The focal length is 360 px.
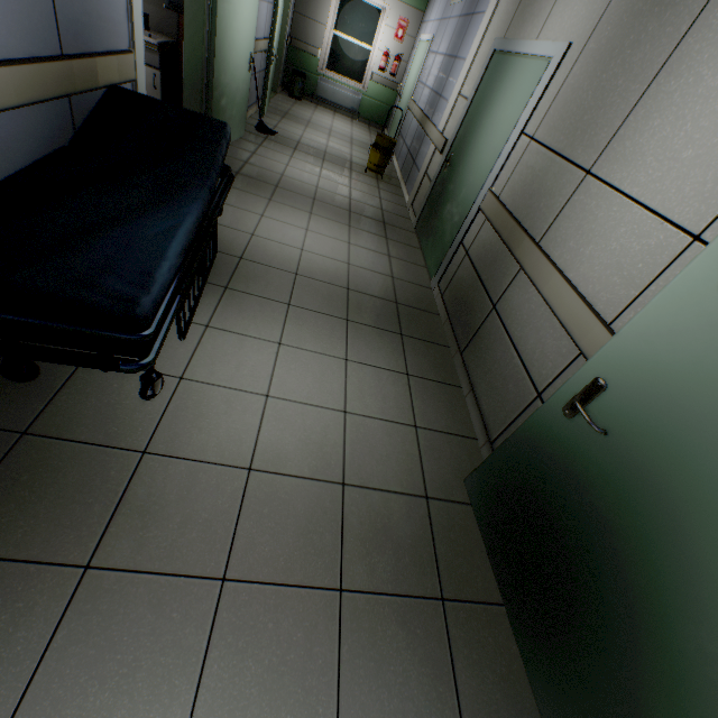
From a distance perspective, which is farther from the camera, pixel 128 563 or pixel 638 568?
pixel 128 563

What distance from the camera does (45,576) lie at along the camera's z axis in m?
1.30

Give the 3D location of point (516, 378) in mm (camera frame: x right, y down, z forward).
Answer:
(1020, 127, 2322)

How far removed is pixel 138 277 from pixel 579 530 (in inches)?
78.2

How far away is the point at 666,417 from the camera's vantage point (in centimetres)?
121

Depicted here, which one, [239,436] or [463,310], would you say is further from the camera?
[463,310]

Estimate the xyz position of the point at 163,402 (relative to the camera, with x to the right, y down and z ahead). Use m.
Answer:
(-1.06, 0.23, 1.95)

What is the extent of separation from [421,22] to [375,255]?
334 inches

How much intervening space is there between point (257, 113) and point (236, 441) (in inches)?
293

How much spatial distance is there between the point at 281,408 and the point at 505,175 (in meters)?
2.71

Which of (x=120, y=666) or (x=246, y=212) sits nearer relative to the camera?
(x=120, y=666)

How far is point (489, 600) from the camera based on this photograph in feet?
5.78

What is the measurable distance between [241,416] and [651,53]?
295 cm

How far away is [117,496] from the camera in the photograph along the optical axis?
61.3 inches

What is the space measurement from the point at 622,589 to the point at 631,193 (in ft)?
5.88

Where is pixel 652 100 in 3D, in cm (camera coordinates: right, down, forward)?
(149, -131, 182)

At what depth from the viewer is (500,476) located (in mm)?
1900

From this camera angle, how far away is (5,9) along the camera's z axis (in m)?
1.60

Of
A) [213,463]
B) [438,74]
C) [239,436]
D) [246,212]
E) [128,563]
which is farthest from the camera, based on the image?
[438,74]

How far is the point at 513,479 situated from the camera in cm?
182

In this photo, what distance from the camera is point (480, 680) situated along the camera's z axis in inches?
59.6

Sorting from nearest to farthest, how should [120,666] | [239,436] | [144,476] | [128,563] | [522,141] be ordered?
[120,666]
[128,563]
[144,476]
[239,436]
[522,141]

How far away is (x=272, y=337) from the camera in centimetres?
260
